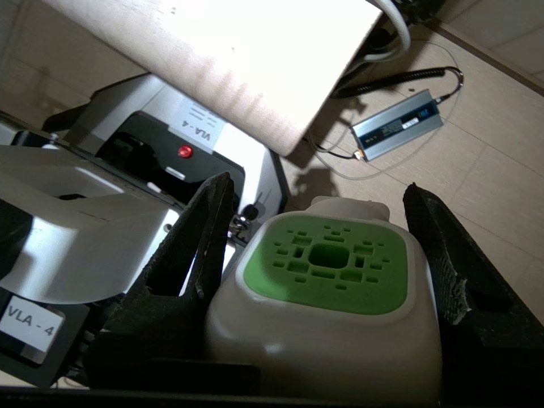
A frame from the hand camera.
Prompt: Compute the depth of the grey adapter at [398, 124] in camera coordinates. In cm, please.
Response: 90.9

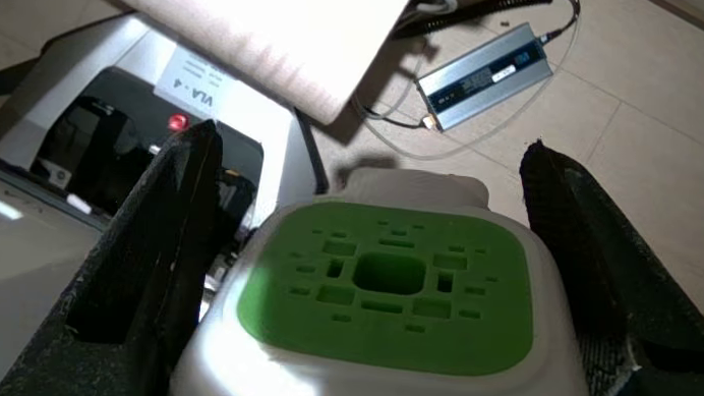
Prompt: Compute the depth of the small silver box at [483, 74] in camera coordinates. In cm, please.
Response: 112.5

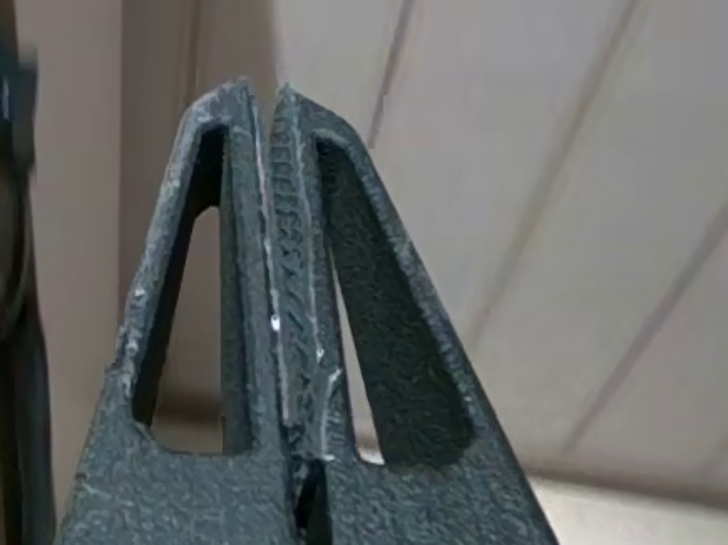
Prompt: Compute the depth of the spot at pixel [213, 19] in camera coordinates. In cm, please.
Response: 61.8

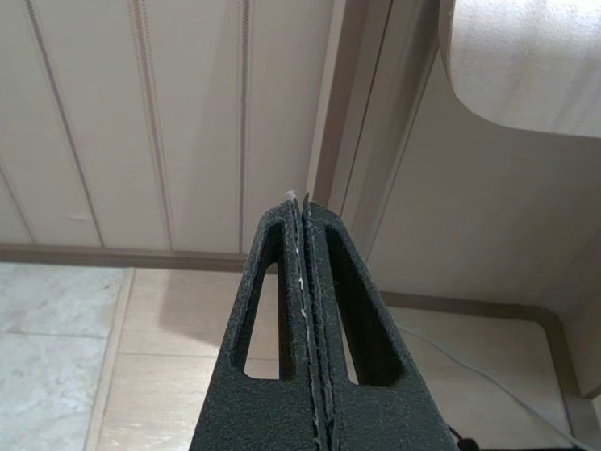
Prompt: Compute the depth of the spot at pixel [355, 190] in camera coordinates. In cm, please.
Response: 75.6

